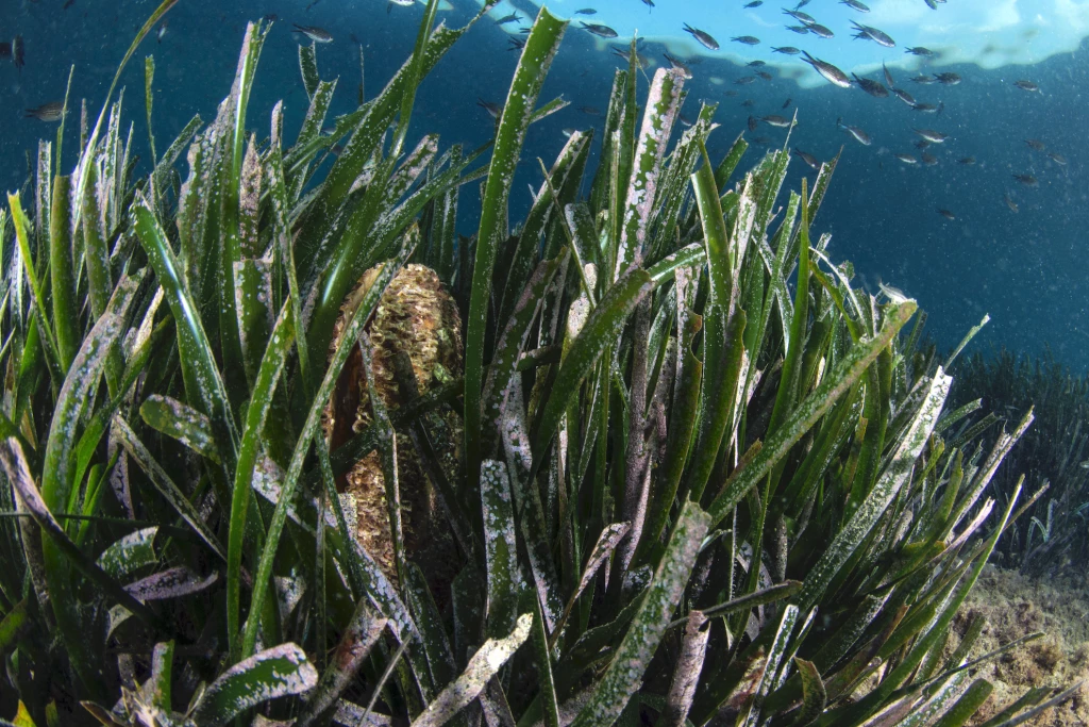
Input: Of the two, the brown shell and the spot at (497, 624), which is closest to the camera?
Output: spot at (497, 624)
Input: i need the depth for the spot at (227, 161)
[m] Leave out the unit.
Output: 0.427
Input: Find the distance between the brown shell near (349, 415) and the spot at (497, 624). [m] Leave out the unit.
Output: 0.178
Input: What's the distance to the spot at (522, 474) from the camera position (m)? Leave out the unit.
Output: 0.404
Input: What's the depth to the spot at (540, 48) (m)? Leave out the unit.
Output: 0.384
